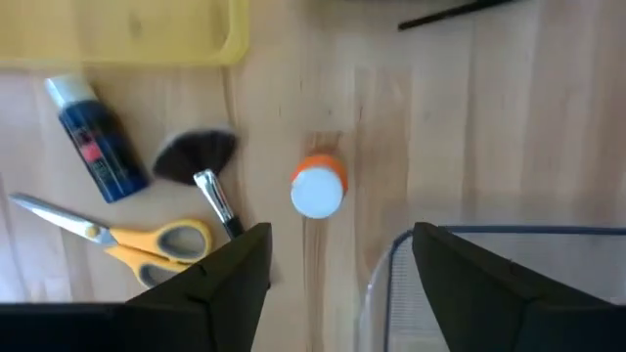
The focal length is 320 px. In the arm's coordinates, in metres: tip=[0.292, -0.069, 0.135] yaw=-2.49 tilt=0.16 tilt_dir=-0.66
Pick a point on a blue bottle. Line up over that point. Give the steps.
Blue bottle: at (92, 126)
Where the gripper would land: (340, 197)
Error right in the image ≈ -0.182 m
Error up in the image ≈ 0.034 m
Image right, in the arm's axes = (cos(yaw), sin(yaw)) = (cos(-2.49), sin(-2.49)) = (-0.795, -0.606)
Image up, in the arm's axes = (-sin(yaw), cos(yaw)) = (0.606, -0.795)
Move = error right × image right + error up × image up = -0.182 × (-0.795, -0.606) + 0.034 × (0.606, -0.795) = (0.165, 0.083) m
Goal = tip + move = (0.292, -0.069) + (0.165, 0.083) = (0.457, 0.014) m
Length of the move = √(0.165² + 0.083²) = 0.185 m
Lined up before moving (within 0.02 m)? 0.185 ≥ 0.02, so no
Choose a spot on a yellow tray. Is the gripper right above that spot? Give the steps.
Yellow tray: at (159, 32)
Where the gripper would land: (340, 197)
Error right in the image ≈ -0.138 m
Error up in the image ≈ 0.106 m
Image right, in the arm's axes = (cos(yaw), sin(yaw)) = (cos(-2.49), sin(-2.49)) = (-0.795, -0.606)
Image up, in the arm's axes = (-sin(yaw), cos(yaw)) = (0.606, -0.795)
Move = error right × image right + error up × image up = -0.138 × (-0.795, -0.606) + 0.106 × (0.606, -0.795) = (0.174, -0.001) m
Goal = tip + move = (0.292, -0.069) + (0.174, -0.001) = (0.466, -0.070) m
Length of the move = √(0.174² + (-0.001)²) = 0.174 m
Lined up (within 0.02 m)? 0.174 ≥ 0.02, so no
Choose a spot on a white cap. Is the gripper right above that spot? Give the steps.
White cap: at (316, 186)
Where the gripper would land: (340, 197)
Error right in the image ≈ -0.012 m
Error up in the image ≈ 0.005 m
Image right, in the arm's axes = (cos(yaw), sin(yaw)) = (cos(-2.49), sin(-2.49)) = (-0.795, -0.606)
Image up, in the arm's axes = (-sin(yaw), cos(yaw)) = (0.606, -0.795)
Move = error right × image right + error up × image up = -0.012 × (-0.795, -0.606) + 0.005 × (0.606, -0.795) = (0.013, 0.003) m
Goal = tip + move = (0.292, -0.069) + (0.013, 0.003) = (0.305, -0.066) m
Length of the move = √(0.013² + 0.003²) = 0.013 m
Lined up (within 0.02 m)? 0.013 < 0.02, so yes
